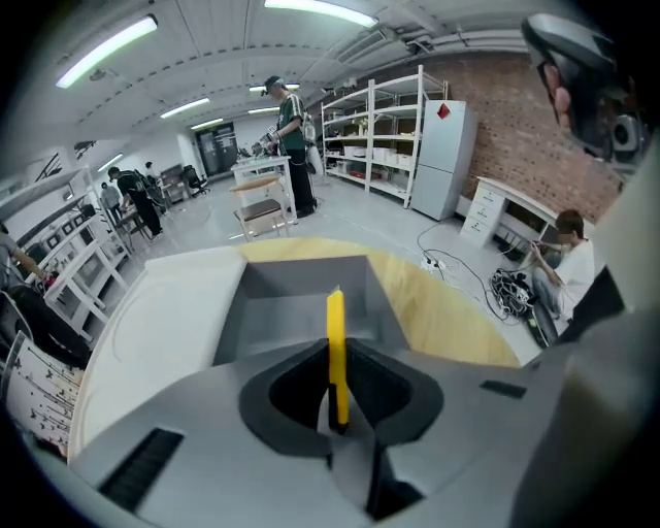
estimated 3D distance, the surface at x=441, y=235 to the surface at x=213, y=239: 2.90 m
distance the surface at x=381, y=128 to the surface at x=356, y=177: 1.20 m
distance the surface at x=475, y=231 to the surface at x=195, y=212: 4.94 m
the surface at x=475, y=231 range from camera: 1.48 m
lens-to-surface at x=251, y=163 distance: 1.35 m
camera-nearest of the surface at x=195, y=212 and the surface at x=441, y=235: The surface at x=441, y=235
